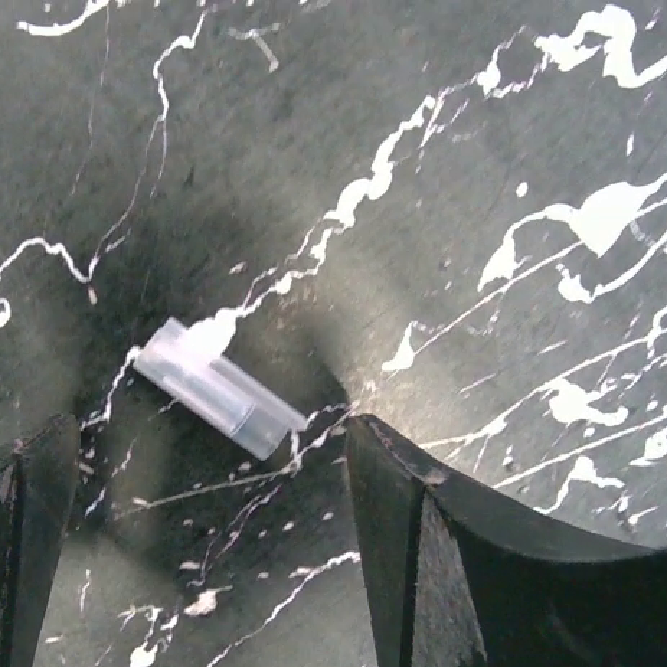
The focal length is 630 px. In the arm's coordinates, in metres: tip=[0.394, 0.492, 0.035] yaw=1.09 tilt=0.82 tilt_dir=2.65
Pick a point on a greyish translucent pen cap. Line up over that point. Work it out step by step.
Greyish translucent pen cap: pixel (193, 373)
Going straight down, the gripper lands at: (210, 422)
Error right in the image ≈ -0.004 m
Error up in the image ≈ 0.012 m
Image right, in the arm's axes = (cos(yaw), sin(yaw)) = (cos(1.09), sin(1.09)) = (0.462, 0.887)
Image up, in the arm's axes = (-sin(yaw), cos(yaw)) = (-0.887, 0.462)
Move = error right · image right + error up · image up = -0.004 · (0.462, 0.887) + 0.012 · (-0.887, 0.462) = (-0.012, 0.002) m
Goal = tip + move = (0.394, 0.492) + (-0.012, 0.002) = (0.382, 0.494) m
Length of the move = √((-0.012)² + 0.002²) = 0.012 m
Already lined up (within 0.02 m)? 0.012 < 0.02, so yes
